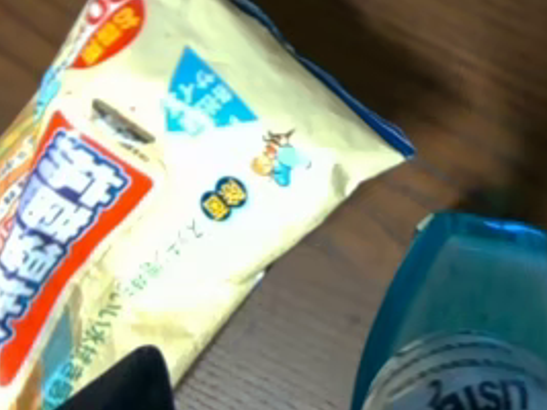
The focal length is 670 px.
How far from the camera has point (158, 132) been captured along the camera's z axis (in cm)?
22.0

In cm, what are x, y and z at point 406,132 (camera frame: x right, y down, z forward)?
(5.1, -2.8, 24.8)

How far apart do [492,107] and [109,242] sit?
144mm

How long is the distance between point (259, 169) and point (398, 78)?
0.073 m

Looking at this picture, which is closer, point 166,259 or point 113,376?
point 113,376

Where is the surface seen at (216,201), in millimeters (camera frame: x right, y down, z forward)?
(-18, -1, 224)

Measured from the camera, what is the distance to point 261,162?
0.213 metres

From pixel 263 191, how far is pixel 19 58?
13.8cm

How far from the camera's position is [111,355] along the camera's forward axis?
0.238 meters

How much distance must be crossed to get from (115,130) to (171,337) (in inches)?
2.89

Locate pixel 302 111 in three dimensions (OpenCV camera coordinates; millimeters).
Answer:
(10, -29, 209)

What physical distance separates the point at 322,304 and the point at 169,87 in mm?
97

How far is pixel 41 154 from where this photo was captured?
8.86 inches

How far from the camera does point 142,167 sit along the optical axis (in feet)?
0.738

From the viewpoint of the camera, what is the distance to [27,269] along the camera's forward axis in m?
0.231

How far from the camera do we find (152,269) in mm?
237

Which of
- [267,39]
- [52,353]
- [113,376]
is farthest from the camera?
[52,353]

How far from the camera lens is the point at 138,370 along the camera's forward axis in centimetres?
9.3

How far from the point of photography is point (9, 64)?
0.292 metres

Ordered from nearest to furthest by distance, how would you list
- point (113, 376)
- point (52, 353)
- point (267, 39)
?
point (113, 376), point (267, 39), point (52, 353)

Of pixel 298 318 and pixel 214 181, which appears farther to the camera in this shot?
pixel 298 318

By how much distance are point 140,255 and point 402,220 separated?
0.093m

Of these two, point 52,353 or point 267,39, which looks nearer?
point 267,39
